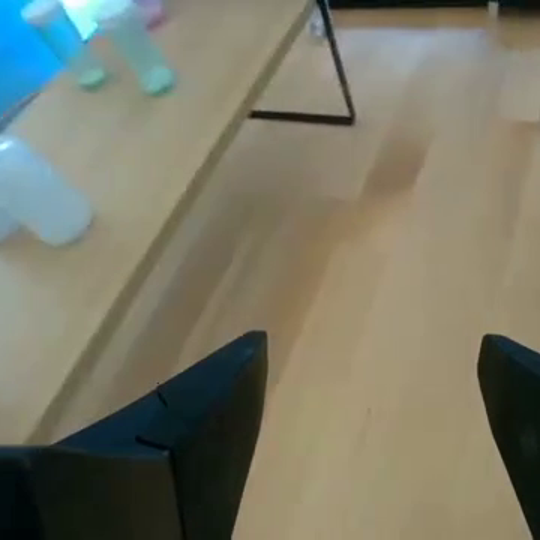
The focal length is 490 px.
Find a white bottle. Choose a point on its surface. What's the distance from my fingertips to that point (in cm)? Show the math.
Where the fingertips would meet: pixel (376, 359), depth ≈ 11.0 cm
White bottle: pixel (12, 174), depth ≈ 24.9 cm
Forward = object depth − fingertip depth = 24.9 − 11.0 = 13.9 cm
Right of the fingertips ≈ -17.5 cm
Down from the fingertips ≈ -7.1 cm
Total distance = √(forward² + right² + down²) = √(13.9² + (-17.5)² + (-7.1)²) = 23.4 cm
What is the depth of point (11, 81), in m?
2.48
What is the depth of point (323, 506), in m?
0.32
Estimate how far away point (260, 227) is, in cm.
46.1
